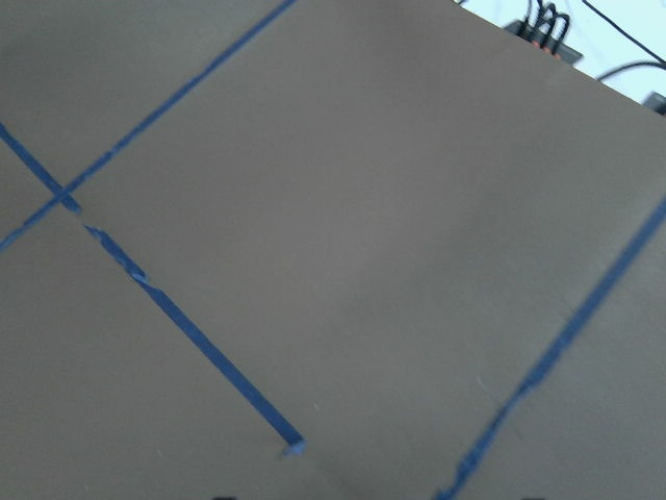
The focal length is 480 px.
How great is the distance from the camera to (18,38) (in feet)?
1.718

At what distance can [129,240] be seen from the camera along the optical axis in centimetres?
41.0

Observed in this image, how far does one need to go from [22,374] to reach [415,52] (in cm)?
44.1

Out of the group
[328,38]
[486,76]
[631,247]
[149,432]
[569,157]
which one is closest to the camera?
[149,432]

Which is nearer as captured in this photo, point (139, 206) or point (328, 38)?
point (139, 206)

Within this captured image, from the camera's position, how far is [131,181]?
0.434 metres

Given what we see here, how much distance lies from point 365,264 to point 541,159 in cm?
17.7

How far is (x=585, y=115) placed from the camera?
1.394 feet

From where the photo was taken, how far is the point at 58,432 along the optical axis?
0.349 m

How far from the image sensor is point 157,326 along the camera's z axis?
0.377 meters

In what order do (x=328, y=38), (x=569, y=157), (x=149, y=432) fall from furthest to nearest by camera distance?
(x=328, y=38), (x=569, y=157), (x=149, y=432)

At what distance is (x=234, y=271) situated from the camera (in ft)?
1.283

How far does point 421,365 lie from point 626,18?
1.731 ft

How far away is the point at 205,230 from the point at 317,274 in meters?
0.105

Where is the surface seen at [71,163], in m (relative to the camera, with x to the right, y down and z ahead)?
(-0.245, -0.080, 0.448)

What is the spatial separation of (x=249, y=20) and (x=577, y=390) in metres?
0.458

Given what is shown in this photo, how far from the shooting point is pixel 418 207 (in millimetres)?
401

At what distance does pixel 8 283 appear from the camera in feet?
1.319

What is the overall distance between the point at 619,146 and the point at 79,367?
1.558 feet

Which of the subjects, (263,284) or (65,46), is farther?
(65,46)

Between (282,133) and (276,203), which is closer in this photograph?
(276,203)

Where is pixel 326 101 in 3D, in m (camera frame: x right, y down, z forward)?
(-0.008, -0.138, 0.454)

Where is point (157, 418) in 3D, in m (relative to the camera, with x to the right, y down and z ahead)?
(-0.128, 0.123, 0.348)
